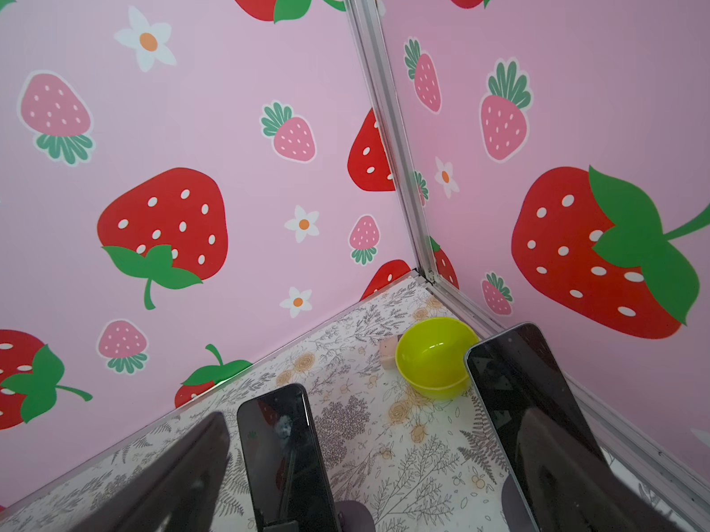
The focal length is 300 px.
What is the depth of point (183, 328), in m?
0.53
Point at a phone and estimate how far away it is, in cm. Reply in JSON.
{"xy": [289, 482], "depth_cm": 27.1}
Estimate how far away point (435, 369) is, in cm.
42.9
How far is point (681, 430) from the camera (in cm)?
29.1
